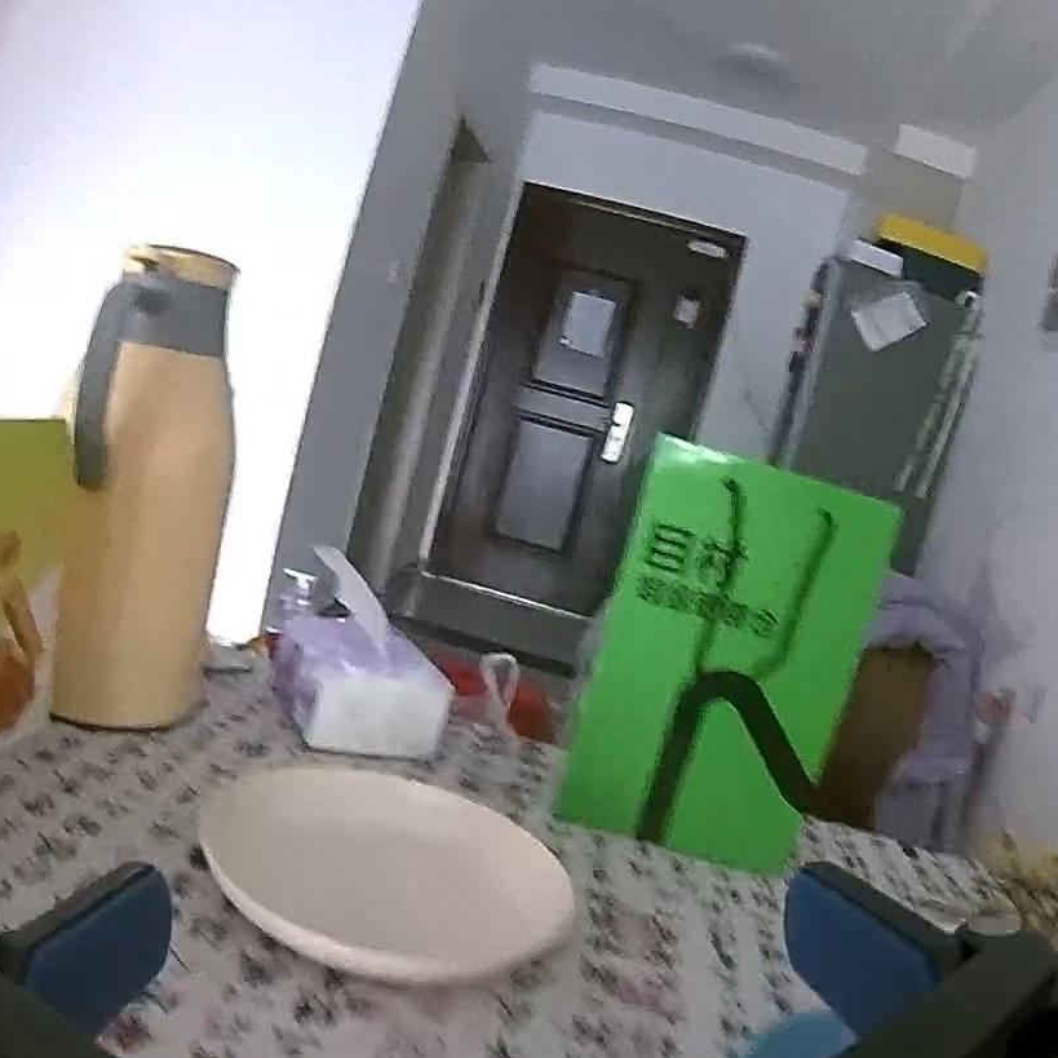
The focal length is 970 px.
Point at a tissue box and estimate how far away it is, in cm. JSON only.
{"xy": [362, 678], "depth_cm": 69.7}
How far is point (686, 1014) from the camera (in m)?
0.480
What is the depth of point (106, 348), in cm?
53.6
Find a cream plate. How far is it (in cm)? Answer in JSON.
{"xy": [388, 872], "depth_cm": 55.5}
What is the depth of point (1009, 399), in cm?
260.7
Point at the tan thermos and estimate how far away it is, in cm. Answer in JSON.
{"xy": [149, 497], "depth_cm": 60.0}
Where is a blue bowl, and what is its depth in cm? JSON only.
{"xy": [788, 1053], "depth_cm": 35.1}
